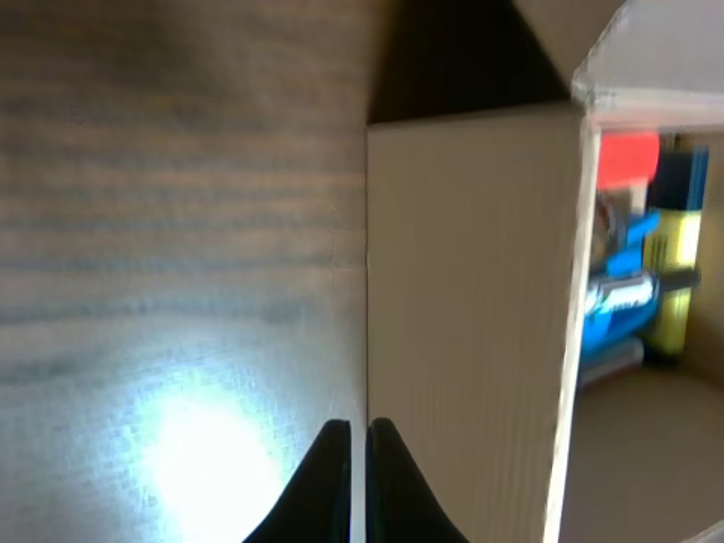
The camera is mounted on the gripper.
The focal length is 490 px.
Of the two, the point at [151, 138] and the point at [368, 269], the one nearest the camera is the point at [151, 138].
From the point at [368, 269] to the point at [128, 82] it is 11cm.
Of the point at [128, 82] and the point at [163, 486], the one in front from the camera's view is the point at [128, 82].
